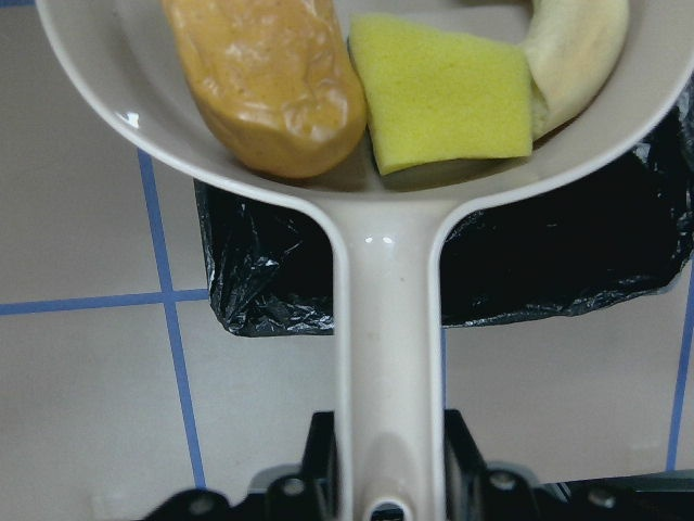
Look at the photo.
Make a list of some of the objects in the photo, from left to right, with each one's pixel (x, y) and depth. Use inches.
beige curved food piece: [275, 81], 5.7 in
yellow sponge: [433, 94], 6.5 in
beige curved food piece: [572, 48], 6.9 in
black plastic bag: [622, 231], 11.9 in

